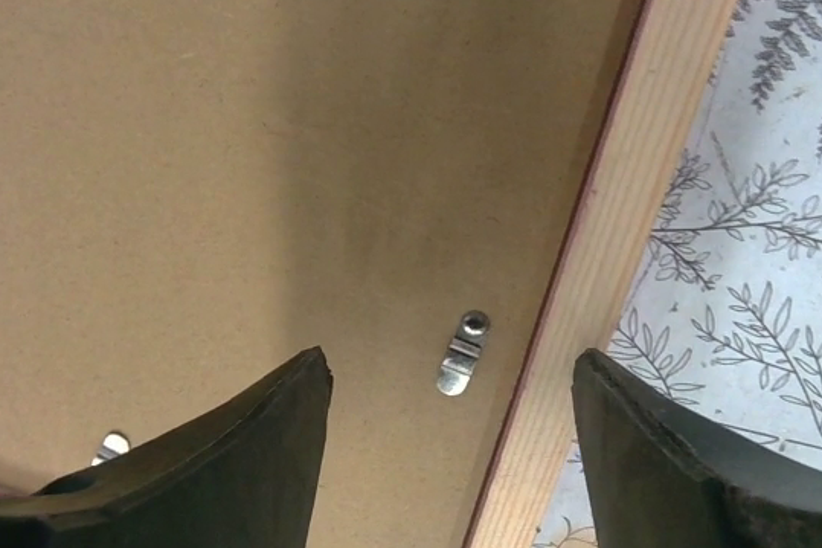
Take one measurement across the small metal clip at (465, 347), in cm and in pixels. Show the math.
Real size: about 2.4 cm
Endpoints: (447, 394), (480, 311)
Size in pixels = sqrt((480 - 447)^2 + (394 - 311)^2) = 89 px
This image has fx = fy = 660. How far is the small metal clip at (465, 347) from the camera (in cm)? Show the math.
Distance from the camera = focal length * real size / size in pixels = 660 * 2.4 / 89 = 17.8 cm
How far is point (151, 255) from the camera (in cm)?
17.2
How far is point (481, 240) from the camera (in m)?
0.159
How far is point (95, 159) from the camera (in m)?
0.167
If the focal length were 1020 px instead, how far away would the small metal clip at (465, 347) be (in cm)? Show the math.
Distance from the camera = focal length * real size / size in pixels = 1020 * 2.4 / 89 = 27.5 cm
